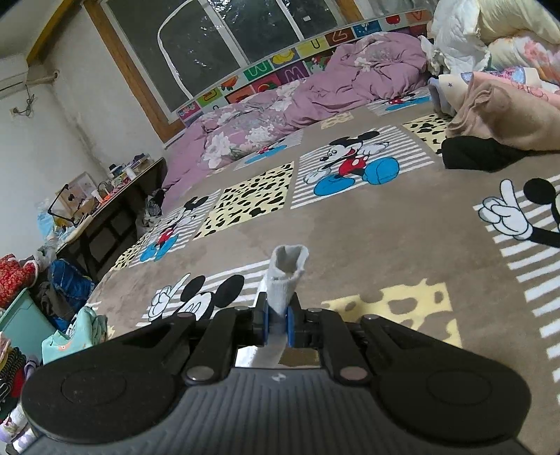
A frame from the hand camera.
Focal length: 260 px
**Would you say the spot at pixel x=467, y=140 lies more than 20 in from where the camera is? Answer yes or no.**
No.

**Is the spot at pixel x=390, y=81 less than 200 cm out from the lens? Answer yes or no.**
Yes.

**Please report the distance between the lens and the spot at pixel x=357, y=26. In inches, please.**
40.3 in.

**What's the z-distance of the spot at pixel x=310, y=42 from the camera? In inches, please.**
45.0 in.

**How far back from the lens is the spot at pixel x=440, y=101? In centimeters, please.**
46.2 cm.

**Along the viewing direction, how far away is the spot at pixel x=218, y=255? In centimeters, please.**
51.4 cm.

